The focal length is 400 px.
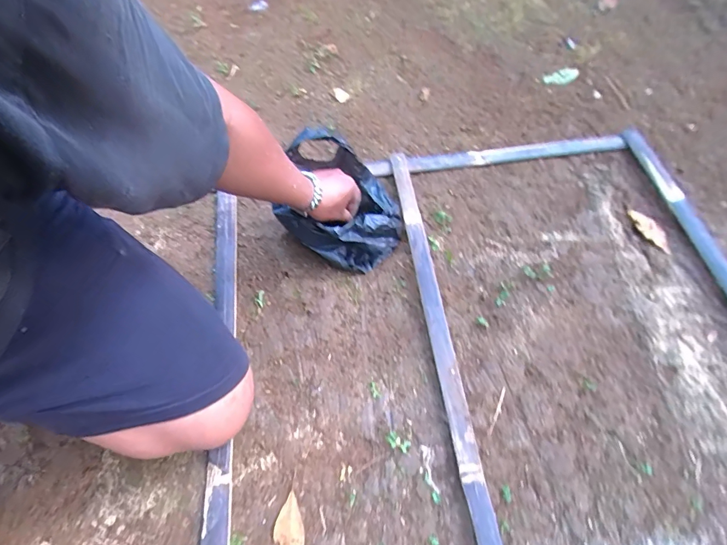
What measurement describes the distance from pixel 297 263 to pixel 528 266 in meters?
0.393

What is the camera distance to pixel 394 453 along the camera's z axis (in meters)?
0.531

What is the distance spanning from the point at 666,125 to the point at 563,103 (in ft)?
0.651

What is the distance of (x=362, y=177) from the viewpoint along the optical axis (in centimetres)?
66.1

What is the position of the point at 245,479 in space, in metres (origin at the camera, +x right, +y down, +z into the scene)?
(-0.156, 0.275, 0.525)

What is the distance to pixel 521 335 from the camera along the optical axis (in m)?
0.611

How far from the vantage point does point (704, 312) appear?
2.007 feet

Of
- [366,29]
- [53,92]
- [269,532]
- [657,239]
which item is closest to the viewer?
[53,92]

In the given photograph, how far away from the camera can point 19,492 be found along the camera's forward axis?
0.523 meters

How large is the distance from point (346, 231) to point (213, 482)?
1.287 ft

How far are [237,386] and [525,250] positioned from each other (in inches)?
20.19

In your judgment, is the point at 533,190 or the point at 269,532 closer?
the point at 269,532

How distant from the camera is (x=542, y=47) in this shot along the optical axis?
37.08 inches

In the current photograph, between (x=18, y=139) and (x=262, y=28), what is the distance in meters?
1.042

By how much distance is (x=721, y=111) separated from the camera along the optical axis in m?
0.824

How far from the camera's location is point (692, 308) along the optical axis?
2.025ft

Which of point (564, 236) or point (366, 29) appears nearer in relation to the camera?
point (564, 236)

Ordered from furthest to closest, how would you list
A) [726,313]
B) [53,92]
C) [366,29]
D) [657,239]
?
[366,29] > [657,239] > [726,313] > [53,92]

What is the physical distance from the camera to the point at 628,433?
53.4 centimetres

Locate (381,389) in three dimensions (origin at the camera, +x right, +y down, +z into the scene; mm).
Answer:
(27, 171, 577)

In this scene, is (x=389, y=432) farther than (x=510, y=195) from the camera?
No

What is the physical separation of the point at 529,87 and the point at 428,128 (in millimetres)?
248

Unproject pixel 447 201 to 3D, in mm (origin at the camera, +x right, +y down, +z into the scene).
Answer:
(158, -133, 743)
